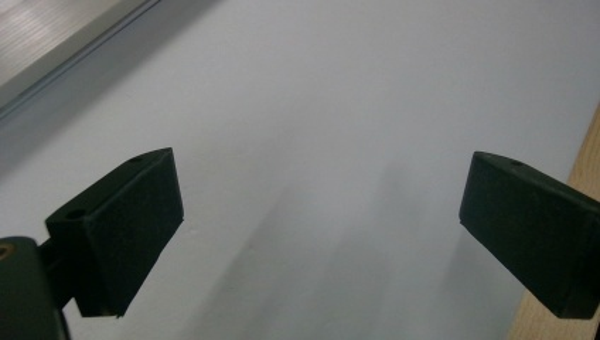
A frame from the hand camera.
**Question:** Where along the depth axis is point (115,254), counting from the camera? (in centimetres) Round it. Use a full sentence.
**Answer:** Seen from the camera, point (115,254) lies at a depth of 7 cm.

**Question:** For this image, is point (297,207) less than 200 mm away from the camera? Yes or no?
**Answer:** Yes

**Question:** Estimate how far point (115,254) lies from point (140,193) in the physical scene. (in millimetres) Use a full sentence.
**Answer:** The direct distance between point (140,193) and point (115,254) works out to 15 mm.

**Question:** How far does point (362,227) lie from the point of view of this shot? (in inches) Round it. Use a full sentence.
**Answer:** The camera sees point (362,227) at a depth of 5 in.

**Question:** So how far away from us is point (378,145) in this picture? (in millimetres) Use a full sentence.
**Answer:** Seen from the camera, point (378,145) lies at a depth of 151 mm.

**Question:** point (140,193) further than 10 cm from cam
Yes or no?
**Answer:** No

